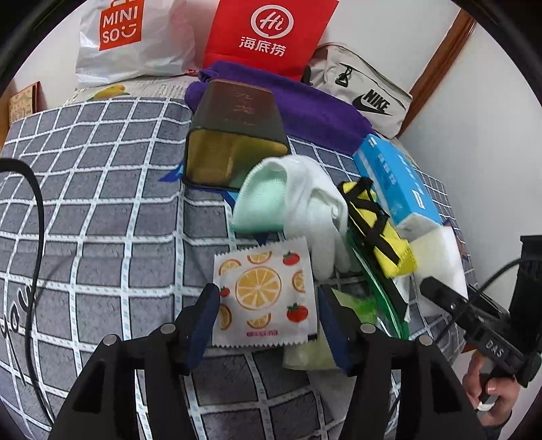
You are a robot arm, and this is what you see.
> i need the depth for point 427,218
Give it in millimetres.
189
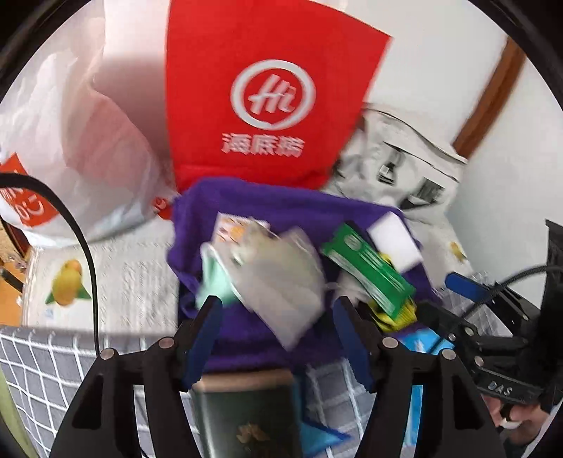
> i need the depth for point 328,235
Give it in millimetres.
301
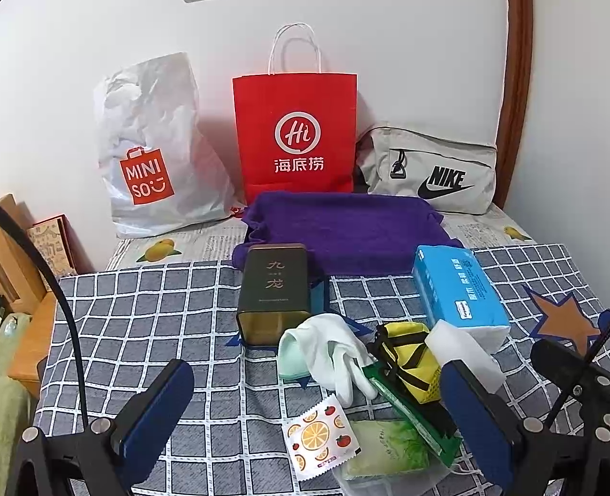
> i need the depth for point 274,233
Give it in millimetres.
507
